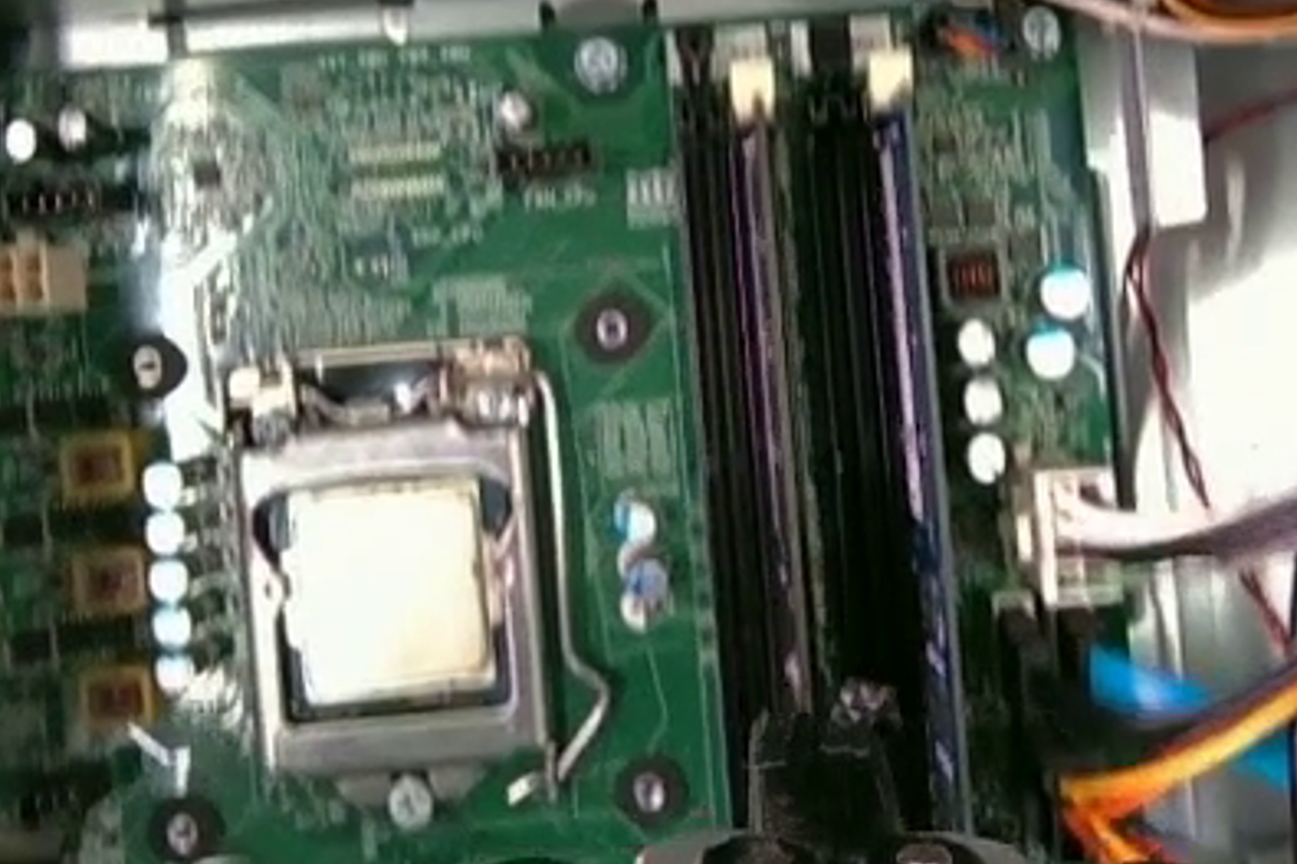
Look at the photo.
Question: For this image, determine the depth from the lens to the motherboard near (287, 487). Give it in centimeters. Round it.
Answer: 21

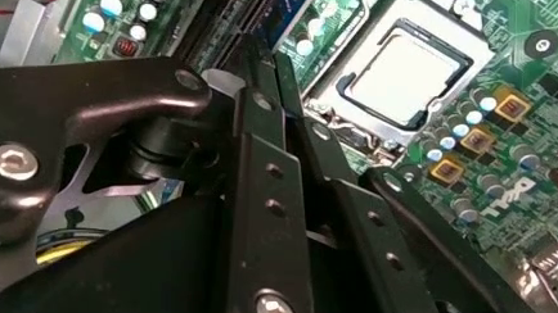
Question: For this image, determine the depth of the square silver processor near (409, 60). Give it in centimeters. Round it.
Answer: 19

